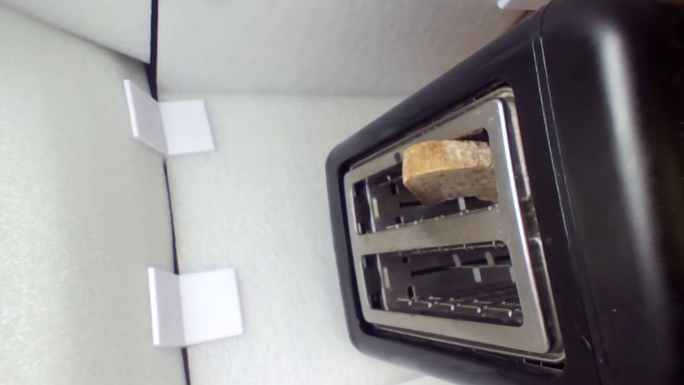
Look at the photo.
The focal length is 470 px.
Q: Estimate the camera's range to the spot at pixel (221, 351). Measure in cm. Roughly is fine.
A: 58 cm
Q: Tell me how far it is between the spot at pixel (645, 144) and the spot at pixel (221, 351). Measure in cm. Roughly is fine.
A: 50 cm
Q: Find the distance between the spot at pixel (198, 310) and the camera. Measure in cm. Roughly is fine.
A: 58 cm
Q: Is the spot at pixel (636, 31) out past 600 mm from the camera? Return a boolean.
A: False
